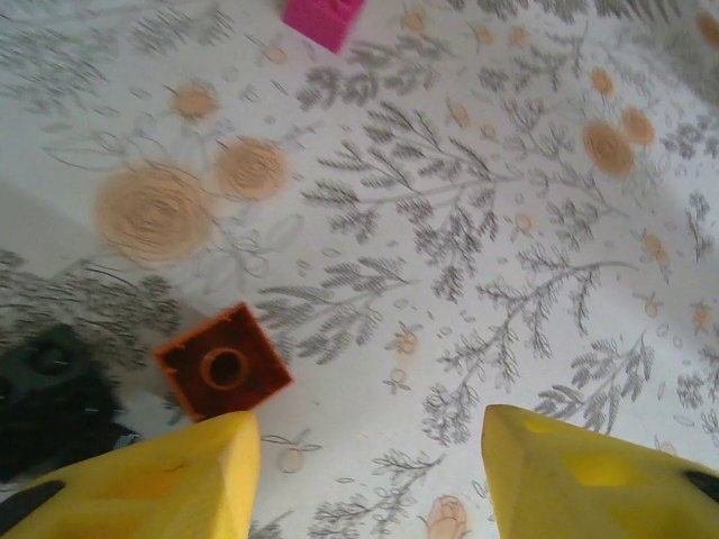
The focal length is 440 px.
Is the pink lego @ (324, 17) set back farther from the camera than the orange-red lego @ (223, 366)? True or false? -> true
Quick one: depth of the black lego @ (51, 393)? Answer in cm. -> approx. 12 centimetres
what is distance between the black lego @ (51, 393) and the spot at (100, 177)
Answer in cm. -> approx. 8 centimetres
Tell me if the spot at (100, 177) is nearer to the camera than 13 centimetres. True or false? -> false
